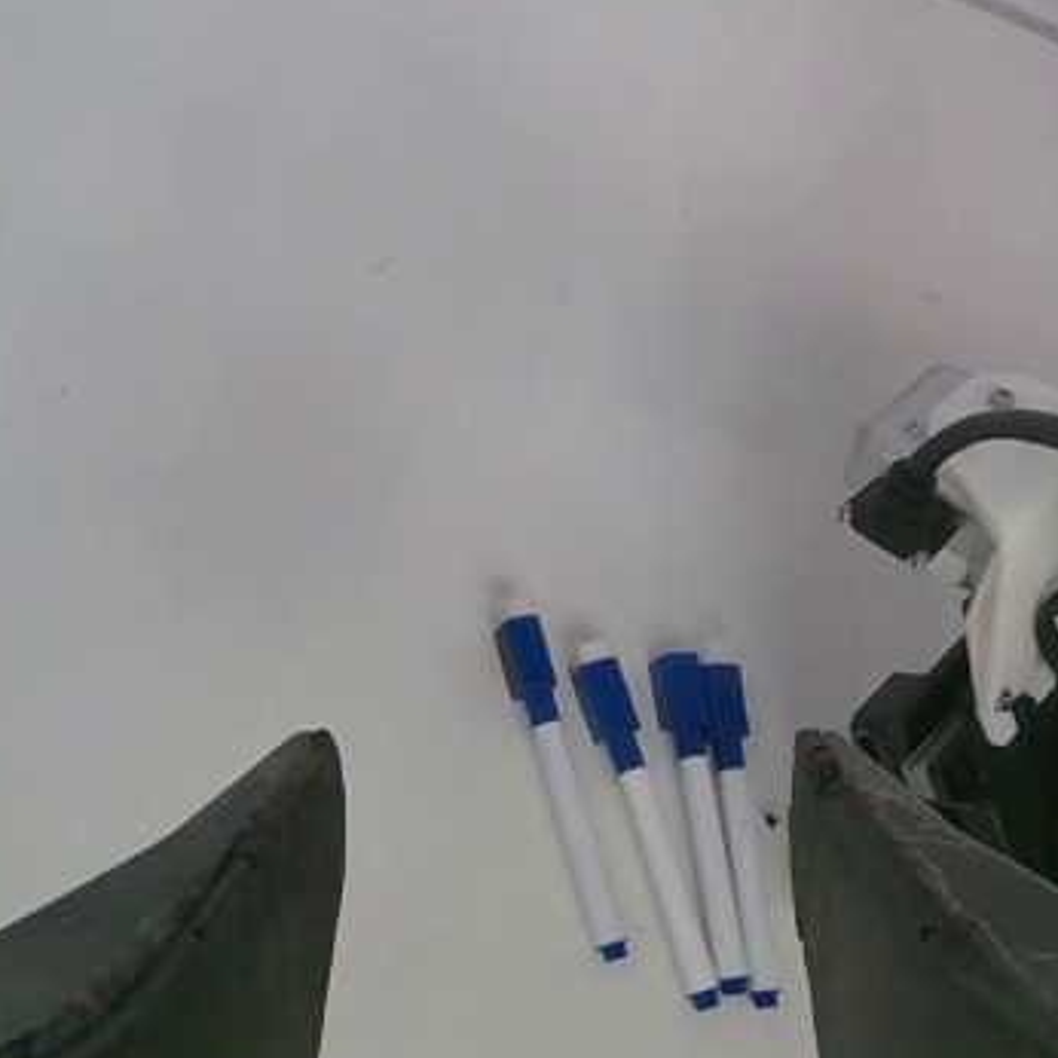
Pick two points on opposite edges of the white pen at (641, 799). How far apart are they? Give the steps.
Real span ≈ 11.3 cm
Endpoints: (585, 642), (715, 1005)
Apparent span = √((715 − 585)² + (1005 − 642)²) = 386 px
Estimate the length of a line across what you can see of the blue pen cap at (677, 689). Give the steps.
Real span ≈ 3.2 cm
Endpoints: (673, 652), (686, 755)
Apparent span = √((686 − 673)² + (755 − 652)²) = 104 px
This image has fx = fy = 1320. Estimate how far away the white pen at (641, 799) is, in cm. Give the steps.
Depth = focal length × real span ÷ apparent span = 1320 × 11.3 ÷ 386 = 38.6 cm
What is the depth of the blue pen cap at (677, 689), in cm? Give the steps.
Depth = focal length × real span ÷ apparent span = 1320 × 3.2 ÷ 104 = 40.6 cm
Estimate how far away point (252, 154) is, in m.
0.441
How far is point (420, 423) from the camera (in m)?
0.423
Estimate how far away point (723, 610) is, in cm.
43.4
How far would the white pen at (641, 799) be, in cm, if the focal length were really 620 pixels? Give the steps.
Depth = focal length × real span ÷ apparent span = 620 × 11.3 ÷ 386 = 18.2 cm
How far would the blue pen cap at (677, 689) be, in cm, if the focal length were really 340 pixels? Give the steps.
Depth = focal length × real span ÷ apparent span = 340 × 3.2 ÷ 104 = 10.5 cm
